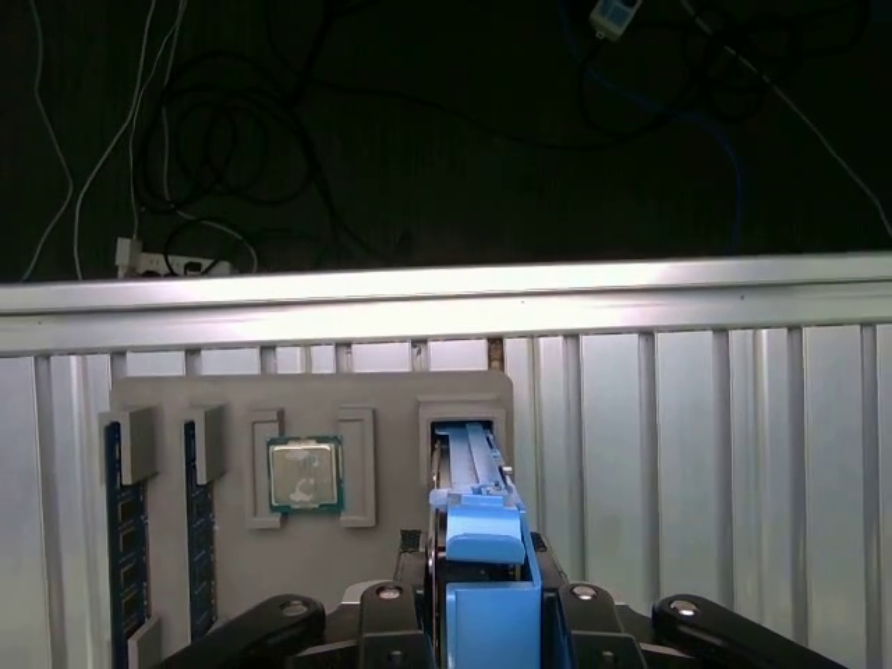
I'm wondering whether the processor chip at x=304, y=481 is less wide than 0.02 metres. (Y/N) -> N
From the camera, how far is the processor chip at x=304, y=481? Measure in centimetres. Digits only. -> 27.1
